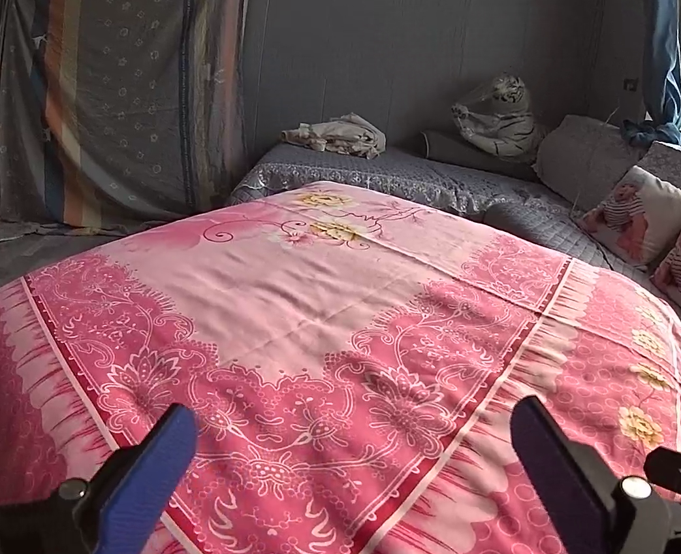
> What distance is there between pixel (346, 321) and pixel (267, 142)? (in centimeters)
215.0 centimeters
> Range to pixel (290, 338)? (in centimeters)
35.1 centimeters
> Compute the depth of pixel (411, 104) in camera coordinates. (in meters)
2.240 meters
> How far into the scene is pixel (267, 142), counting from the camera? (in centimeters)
230.5 centimeters
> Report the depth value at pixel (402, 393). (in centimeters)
29.7 centimeters
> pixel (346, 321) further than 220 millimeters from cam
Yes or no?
yes
